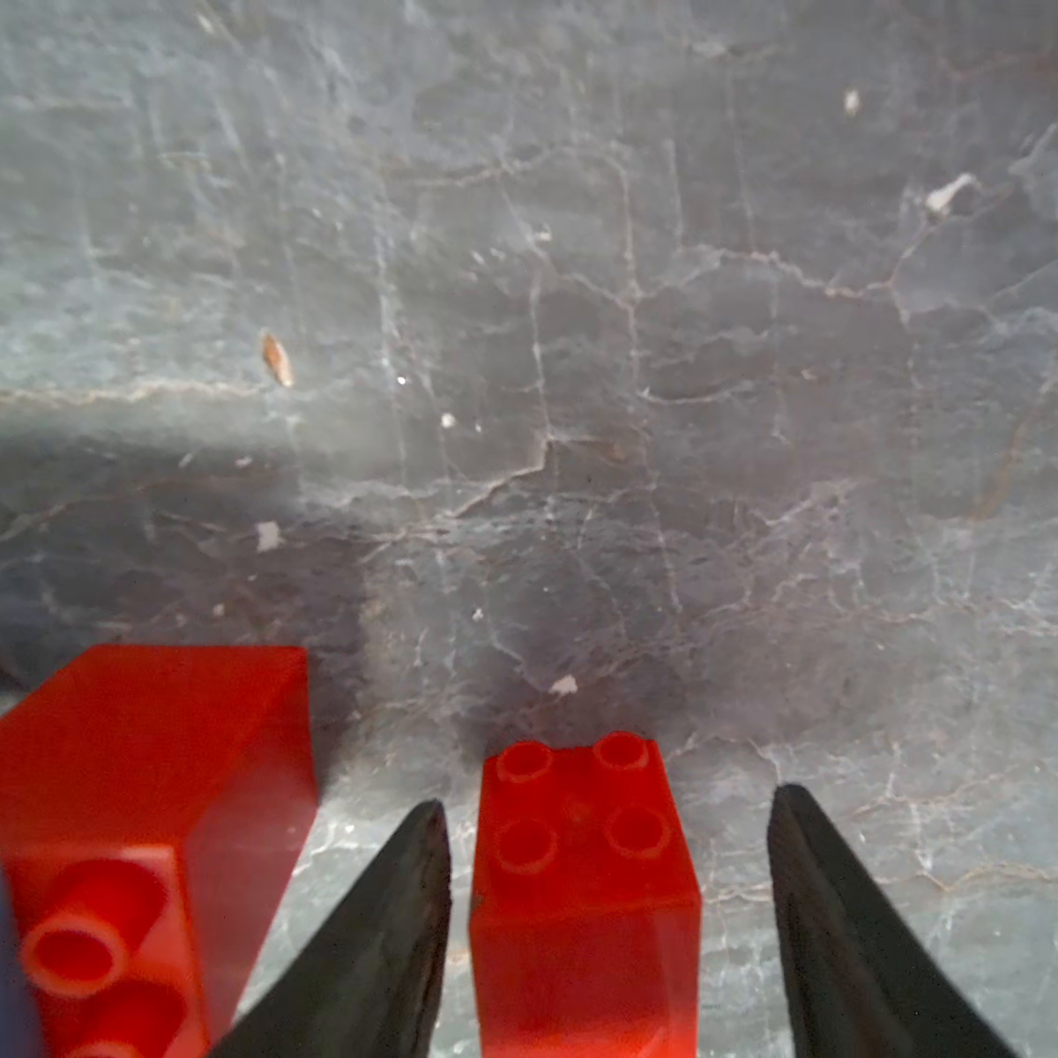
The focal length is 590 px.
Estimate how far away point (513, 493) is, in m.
0.09
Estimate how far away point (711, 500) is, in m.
0.10
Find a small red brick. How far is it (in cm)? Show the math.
Location: (582, 881)
Edge pixels: (472, 894), (700, 894)
Apparent size = 700 - 472 = 228 px
Real size ≈ 3.1 cm
Depth = focal length * real size / apparent size = 590 * 3.1 / 228 = 8.0 cm
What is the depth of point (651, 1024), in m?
0.08
